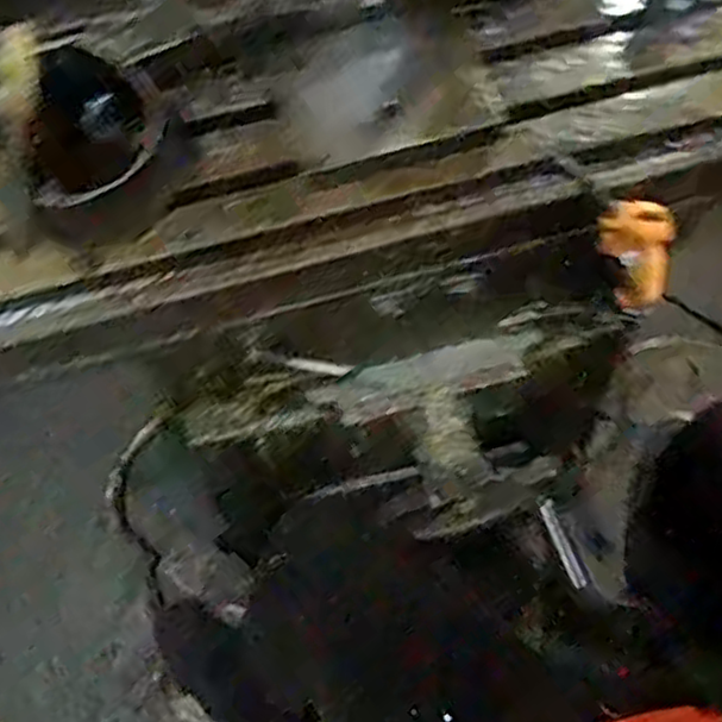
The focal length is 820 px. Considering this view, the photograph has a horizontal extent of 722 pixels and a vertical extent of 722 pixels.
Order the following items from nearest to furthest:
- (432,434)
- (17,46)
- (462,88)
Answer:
(17,46) < (462,88) < (432,434)

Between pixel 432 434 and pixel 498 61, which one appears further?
pixel 432 434

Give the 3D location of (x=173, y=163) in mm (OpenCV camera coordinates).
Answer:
(-118, -123, 528)

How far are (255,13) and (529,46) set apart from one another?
0.592 ft

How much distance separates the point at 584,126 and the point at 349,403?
263 millimetres

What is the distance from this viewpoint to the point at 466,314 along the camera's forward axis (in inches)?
25.47

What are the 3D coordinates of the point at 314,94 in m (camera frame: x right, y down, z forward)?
(-0.029, -0.169, 0.539)

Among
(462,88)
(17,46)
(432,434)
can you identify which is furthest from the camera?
(432,434)

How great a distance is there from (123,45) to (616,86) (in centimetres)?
31.6

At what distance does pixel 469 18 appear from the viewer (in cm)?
55.3

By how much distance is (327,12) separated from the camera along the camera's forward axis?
53.0cm

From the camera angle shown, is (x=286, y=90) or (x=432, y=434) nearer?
(x=286, y=90)

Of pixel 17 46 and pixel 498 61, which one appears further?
pixel 498 61

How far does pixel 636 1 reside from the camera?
0.559m

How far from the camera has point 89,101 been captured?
0.507m

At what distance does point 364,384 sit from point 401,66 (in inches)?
9.21

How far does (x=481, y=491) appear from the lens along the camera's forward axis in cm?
64.9

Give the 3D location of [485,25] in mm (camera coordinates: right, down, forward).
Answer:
(83, -219, 554)

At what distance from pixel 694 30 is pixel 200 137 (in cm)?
33.1

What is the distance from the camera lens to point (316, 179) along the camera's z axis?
21.54 inches

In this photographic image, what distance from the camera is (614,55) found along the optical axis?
55.7 centimetres

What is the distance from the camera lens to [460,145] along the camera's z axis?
0.537 m
